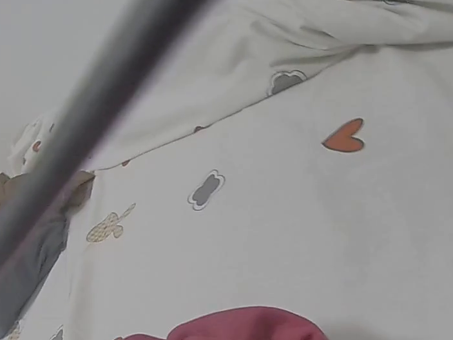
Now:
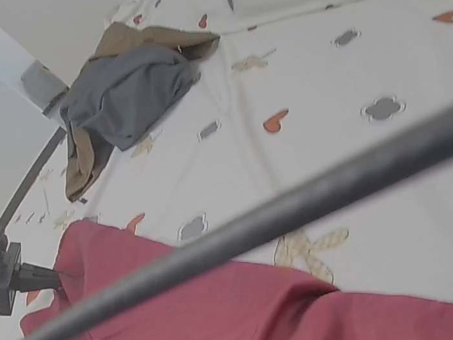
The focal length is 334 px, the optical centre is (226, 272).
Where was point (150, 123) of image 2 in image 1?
[19, 308]
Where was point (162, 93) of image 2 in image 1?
[25, 269]
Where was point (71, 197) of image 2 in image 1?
out of view
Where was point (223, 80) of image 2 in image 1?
[81, 253]
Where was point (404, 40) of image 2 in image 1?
[280, 194]
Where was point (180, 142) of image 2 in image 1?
out of view
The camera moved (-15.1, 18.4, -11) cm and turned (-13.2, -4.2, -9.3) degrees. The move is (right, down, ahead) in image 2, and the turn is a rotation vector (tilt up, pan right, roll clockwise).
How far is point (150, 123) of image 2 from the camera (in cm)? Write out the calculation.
Match in image 1: (19, 308)
Lens distortion: too large to triangulate
Depth by eye: about 62.7 cm
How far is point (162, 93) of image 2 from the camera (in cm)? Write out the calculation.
Match in image 1: (25, 269)
Lens distortion: too large to triangulate
Depth by eye: about 60.8 cm
